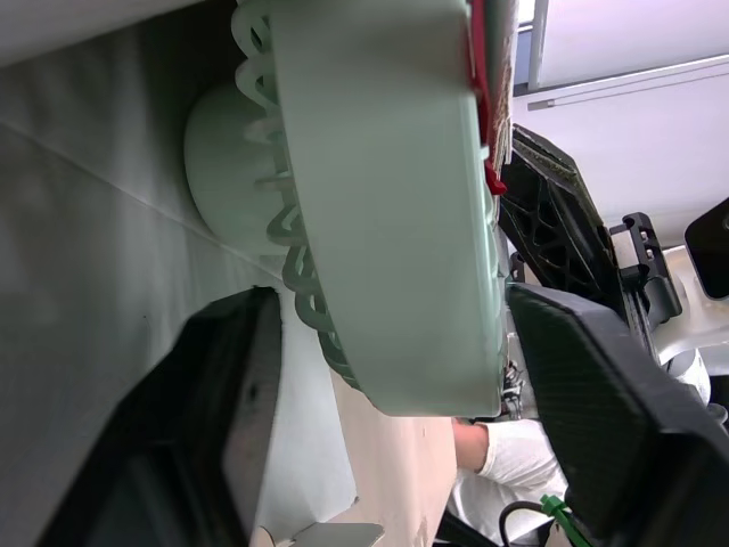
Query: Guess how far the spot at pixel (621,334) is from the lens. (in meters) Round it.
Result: That's 0.07 m.
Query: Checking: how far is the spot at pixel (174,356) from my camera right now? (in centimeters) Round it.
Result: 8 cm, roughly.
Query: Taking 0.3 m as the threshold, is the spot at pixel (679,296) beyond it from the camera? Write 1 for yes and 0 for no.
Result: 0
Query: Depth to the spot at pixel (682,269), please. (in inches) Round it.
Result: The depth is 7 in.
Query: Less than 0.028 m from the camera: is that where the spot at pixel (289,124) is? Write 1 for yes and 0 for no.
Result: 0
